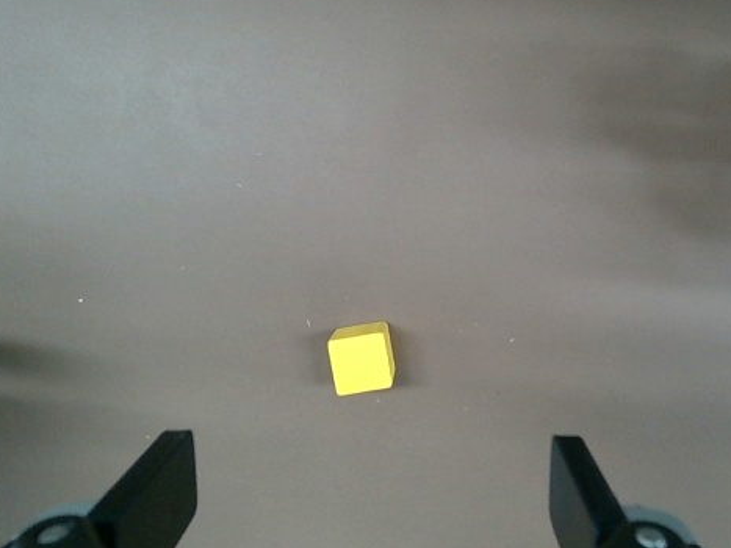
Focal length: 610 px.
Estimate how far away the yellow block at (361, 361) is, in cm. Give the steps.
Actual size: about 5.5 cm
Edge pixels: (356, 327), (366, 390)
Size in the image = sqrt((366 - 356)^2 + (390 - 327)^2) = 64 px
Distance = focal length * actual size / size in the image = 610 * 5.5 / 64 = 52.4 cm
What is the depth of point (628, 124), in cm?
54.9
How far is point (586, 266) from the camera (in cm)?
55.8
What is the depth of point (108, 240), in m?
0.568
